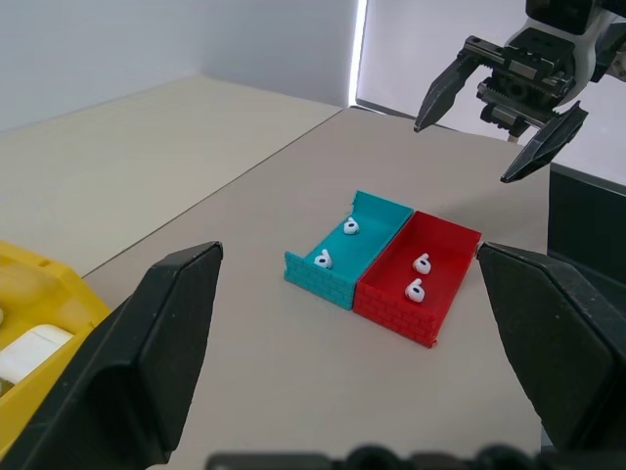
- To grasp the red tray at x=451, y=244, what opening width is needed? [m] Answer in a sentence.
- The physical width of the red tray at x=451, y=244 comes out to 0.077 m.
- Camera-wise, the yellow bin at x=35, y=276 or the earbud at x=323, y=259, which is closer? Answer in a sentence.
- Between the yellow bin at x=35, y=276 and the earbud at x=323, y=259, the one that comes first in depth is the yellow bin.
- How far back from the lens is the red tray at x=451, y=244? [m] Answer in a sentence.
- The red tray at x=451, y=244 sits 0.393 m from the camera.
